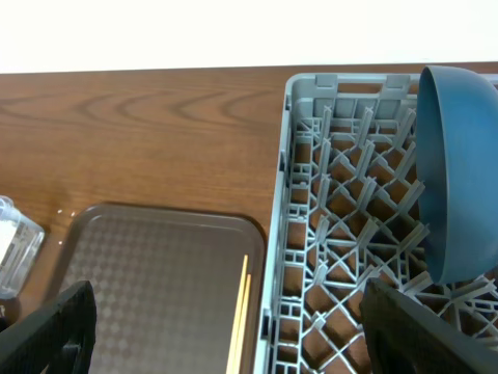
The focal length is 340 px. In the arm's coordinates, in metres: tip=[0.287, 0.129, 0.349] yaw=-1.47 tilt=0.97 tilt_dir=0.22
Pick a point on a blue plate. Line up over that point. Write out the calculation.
Blue plate: at (466, 141)
Going straight down, the gripper lands at: (282, 364)
Gap right in the image ≈ 0.143 m
Gap up in the image ≈ 0.124 m
Image right, in the arm's axes = (cos(yaw), sin(yaw)) = (cos(-1.47), sin(-1.47)) = (0.101, -0.995)
Image up, in the arm's axes = (-sin(yaw), cos(yaw)) = (0.995, 0.101)
Move = gap right × image right + gap up × image up = 0.143 × (0.101, -0.995) + 0.124 × (0.995, 0.101) = (0.138, -0.130) m
New position = tip + move = (0.287, 0.129) + (0.138, -0.130) = (0.425, -0.001) m
Distance to move = √(0.138² + (-0.130)²) = 0.190 m
Lined up already (within 0.02 m)? 0.190 ≥ 0.02, so no
